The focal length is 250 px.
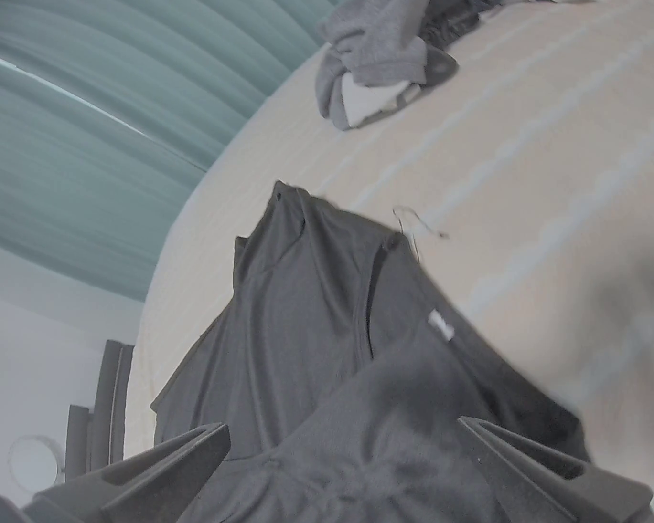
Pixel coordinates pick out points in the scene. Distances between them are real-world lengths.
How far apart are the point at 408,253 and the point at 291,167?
0.299 metres

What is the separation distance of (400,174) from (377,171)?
1.23 inches

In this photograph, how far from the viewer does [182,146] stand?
4.409 feet

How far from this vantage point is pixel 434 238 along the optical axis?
0.579 ft

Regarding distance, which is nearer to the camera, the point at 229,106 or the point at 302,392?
the point at 302,392

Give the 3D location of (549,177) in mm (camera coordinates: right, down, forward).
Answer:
(150, -64, 132)

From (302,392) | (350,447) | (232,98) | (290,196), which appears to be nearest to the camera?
(350,447)

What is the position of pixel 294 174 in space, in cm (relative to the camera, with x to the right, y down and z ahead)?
(-5.1, -13.8, 38.7)

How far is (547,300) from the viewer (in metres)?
0.108

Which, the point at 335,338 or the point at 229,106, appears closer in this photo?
the point at 335,338

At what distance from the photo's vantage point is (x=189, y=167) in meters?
1.451

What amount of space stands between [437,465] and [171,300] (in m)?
0.725

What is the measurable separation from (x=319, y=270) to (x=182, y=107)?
5.047 feet

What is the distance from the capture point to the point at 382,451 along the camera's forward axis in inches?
5.02

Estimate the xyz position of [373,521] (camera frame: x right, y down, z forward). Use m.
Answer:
(0.029, 0.165, 0.104)

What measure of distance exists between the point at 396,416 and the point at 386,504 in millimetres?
60

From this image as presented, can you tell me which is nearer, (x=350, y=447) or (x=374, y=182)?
(x=350, y=447)

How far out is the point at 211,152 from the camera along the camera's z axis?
4.665 feet

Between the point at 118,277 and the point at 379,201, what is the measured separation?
2628 millimetres

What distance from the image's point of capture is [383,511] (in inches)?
4.12

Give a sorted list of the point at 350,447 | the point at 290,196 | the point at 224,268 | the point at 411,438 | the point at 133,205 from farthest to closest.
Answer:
the point at 133,205
the point at 224,268
the point at 290,196
the point at 350,447
the point at 411,438

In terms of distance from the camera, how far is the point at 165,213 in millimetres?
1632

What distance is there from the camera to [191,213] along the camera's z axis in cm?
101.7
